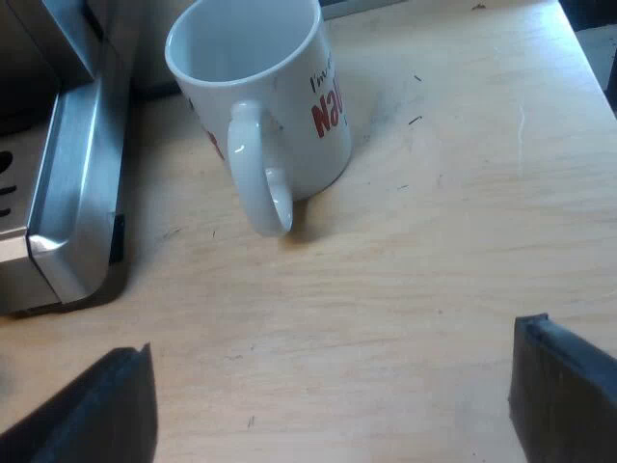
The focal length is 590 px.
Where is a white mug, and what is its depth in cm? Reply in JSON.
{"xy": [265, 96], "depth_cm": 28.2}
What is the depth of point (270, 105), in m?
0.286
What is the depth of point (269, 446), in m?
0.274
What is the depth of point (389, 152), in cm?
35.5
